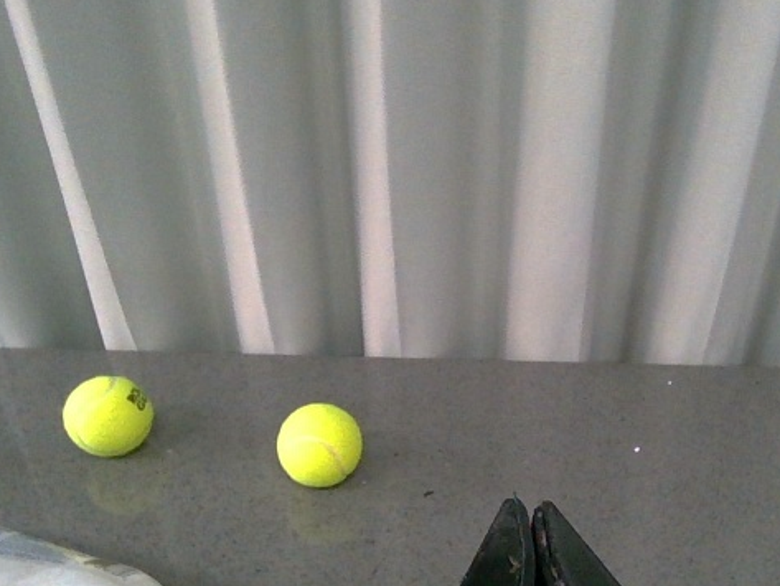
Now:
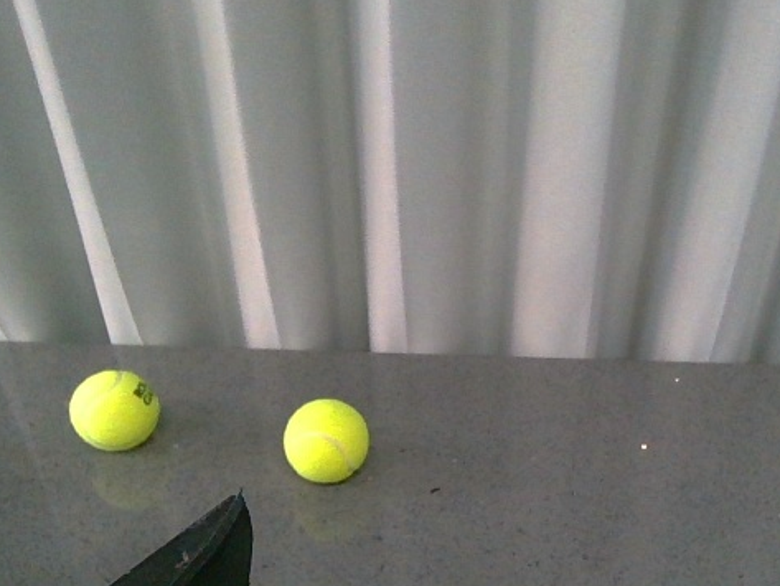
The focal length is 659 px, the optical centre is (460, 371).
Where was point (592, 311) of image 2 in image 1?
[585, 314]
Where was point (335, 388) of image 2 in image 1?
[329, 393]
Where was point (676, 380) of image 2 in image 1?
[669, 383]
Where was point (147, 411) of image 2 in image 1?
[141, 417]
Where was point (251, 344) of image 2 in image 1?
[245, 349]
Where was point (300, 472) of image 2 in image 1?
[294, 477]
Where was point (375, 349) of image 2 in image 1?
[369, 353]
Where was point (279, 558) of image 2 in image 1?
[272, 563]
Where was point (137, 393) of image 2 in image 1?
[131, 399]
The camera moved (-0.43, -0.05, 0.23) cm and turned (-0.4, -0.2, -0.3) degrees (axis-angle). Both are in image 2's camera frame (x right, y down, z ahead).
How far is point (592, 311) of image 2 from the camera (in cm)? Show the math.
Match in image 1: (585, 314)
Lens distortion: small
Corrected for the turn = (585, 314) rotated by (0.4, 0.2, 0.3) degrees = (588, 310)
Parallax in x = 588 - 592 = -4 px, too small to triangulate
Depth by eye: about 71.4 cm
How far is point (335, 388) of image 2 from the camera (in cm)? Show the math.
Match in image 1: (329, 393)
Lens distortion: small
Corrected for the turn = (329, 393) rotated by (0.4, 0.2, 0.3) degrees = (331, 388)
Parallax in x = 331 - 335 = -4 px, too small to triangulate
Depth by eye: about 65.8 cm
